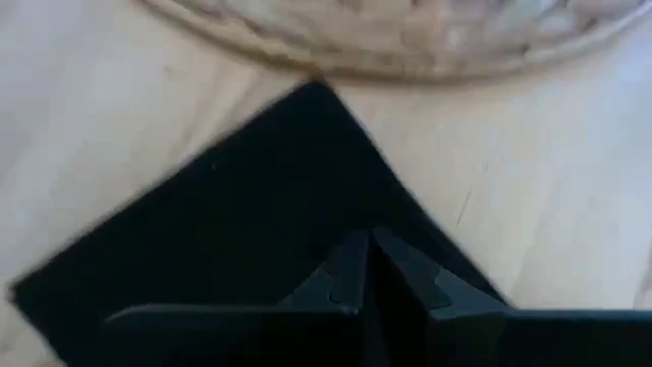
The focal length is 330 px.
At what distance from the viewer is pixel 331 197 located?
0.400ft

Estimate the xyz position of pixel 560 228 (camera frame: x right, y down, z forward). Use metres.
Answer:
(0.091, 0.017, 0.129)

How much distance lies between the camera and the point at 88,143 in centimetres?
12.0

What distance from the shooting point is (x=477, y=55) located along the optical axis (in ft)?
0.461

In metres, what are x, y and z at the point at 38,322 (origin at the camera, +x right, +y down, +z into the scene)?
(-0.096, 0.045, 0.107)

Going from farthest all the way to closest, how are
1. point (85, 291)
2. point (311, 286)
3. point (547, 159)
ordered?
point (547, 159), point (85, 291), point (311, 286)

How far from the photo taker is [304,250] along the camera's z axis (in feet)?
0.387

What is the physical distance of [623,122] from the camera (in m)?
0.138

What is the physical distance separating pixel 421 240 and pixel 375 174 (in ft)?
0.096

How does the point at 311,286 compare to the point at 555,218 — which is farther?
the point at 555,218

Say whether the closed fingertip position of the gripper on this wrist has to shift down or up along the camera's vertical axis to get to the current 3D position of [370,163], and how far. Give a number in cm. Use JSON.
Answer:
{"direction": "up", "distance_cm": 2.8}

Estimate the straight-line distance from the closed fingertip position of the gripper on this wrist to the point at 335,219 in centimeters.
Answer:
1.5

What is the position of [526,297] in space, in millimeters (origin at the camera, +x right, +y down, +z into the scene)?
(73, 41, 121)

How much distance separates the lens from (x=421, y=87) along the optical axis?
13.6 centimetres

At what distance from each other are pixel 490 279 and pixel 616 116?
0.300 feet

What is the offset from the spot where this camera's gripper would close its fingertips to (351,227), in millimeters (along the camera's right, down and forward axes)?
(-2, -4, 11)

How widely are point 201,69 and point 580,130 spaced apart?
0.157 m

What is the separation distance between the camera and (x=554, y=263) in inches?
4.92

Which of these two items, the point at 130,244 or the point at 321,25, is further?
the point at 321,25

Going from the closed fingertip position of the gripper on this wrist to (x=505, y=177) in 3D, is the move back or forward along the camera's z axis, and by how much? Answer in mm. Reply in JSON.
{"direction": "forward", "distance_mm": 21}

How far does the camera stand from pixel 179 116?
0.124 metres

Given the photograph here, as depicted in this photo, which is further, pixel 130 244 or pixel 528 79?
pixel 528 79

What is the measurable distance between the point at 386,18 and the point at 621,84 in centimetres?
10.7

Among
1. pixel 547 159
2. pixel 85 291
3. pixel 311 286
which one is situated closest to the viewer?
pixel 311 286

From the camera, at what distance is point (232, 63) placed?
0.130 meters

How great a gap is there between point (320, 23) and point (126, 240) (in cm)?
11.1
